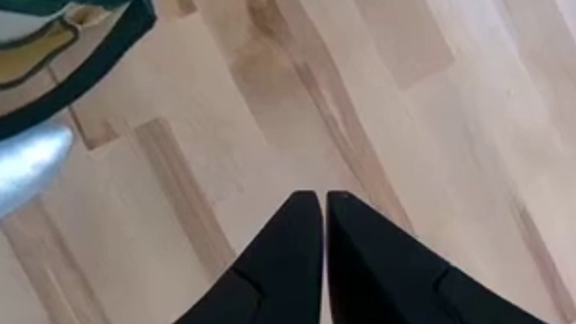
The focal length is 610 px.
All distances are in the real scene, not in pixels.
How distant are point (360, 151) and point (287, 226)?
10.90 inches

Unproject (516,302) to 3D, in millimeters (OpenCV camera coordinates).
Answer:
(141, 86, 387)

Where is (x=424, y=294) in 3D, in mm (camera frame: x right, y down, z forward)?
(15, 15, 71)

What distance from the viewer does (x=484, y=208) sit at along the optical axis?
1.257 ft

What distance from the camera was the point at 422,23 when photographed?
1.234 ft

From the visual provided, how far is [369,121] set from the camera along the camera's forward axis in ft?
1.197

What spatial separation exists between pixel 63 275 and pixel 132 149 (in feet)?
0.241

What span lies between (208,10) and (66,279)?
16.3 centimetres

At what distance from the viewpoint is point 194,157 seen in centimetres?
33.7

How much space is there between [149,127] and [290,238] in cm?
25.8

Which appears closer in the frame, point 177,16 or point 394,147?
point 177,16

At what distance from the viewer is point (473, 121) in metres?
0.383

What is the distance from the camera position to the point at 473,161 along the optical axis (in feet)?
1.255

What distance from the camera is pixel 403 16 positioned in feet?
1.224

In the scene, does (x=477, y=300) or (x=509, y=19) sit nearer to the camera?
(x=477, y=300)

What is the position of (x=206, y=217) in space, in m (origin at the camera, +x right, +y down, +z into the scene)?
(-0.045, 0.030, 0.338)

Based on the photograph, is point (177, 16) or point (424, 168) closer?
point (177, 16)

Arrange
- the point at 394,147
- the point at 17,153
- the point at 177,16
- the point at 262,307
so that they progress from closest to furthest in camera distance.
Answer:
the point at 262,307 < the point at 17,153 < the point at 177,16 < the point at 394,147

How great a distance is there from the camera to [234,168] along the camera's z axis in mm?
343

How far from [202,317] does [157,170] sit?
27.4cm

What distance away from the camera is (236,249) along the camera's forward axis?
342 mm

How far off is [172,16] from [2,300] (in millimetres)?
172

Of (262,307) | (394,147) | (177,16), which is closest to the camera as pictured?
(262,307)
